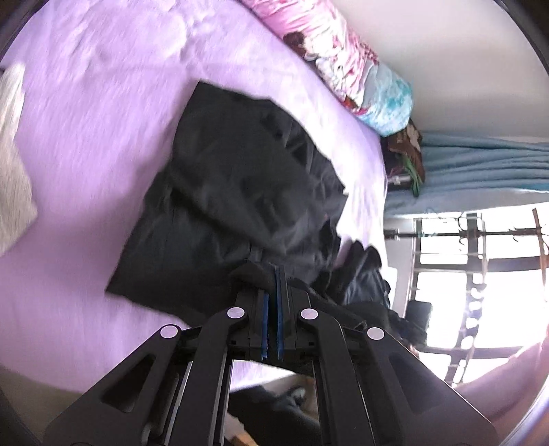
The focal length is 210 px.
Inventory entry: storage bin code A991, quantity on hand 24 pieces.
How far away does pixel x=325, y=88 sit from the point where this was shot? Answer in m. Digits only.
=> 0.715
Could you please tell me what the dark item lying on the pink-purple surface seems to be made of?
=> It seems to be made of soft fabric.
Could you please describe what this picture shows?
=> A wide-angle view from above shows a dark garment spread on a pale pink-purple surface that looks like a bed, with a black gripper in the foreground and a bright window with blue curtains to the right.
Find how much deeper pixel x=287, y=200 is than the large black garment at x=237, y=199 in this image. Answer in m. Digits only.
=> 0.078
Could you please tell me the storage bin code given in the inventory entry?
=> The storage bin code is A991.
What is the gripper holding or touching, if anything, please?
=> Part of the black cloth, it seems
